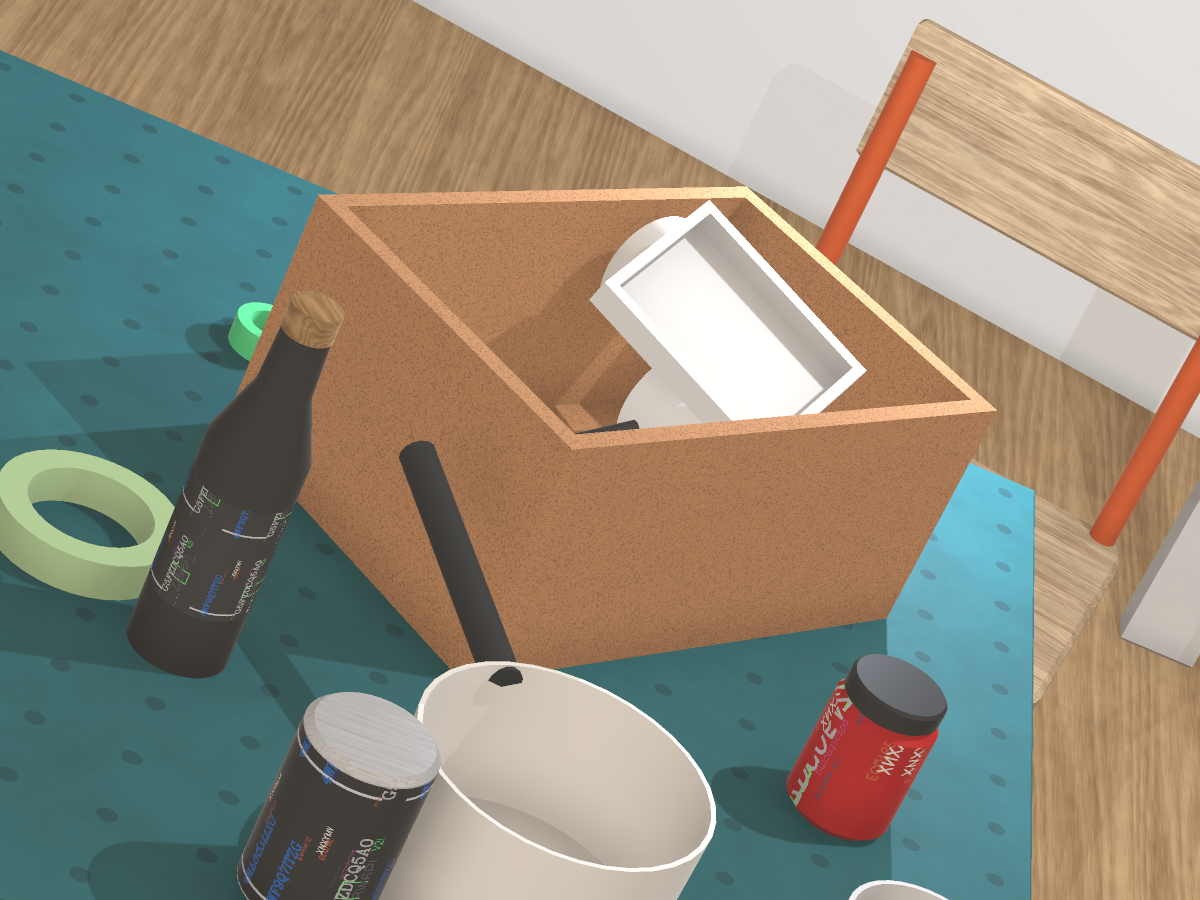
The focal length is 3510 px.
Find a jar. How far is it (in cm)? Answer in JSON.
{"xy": [867, 748], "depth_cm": 203.6}
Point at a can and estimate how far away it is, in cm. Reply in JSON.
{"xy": [340, 802], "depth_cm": 175.1}
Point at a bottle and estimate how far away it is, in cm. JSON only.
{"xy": [235, 503], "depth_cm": 189.1}
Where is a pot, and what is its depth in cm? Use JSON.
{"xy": [538, 763], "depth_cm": 194.6}
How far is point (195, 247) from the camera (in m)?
2.372
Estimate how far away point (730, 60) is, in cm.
508.8
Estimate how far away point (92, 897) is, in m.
1.756
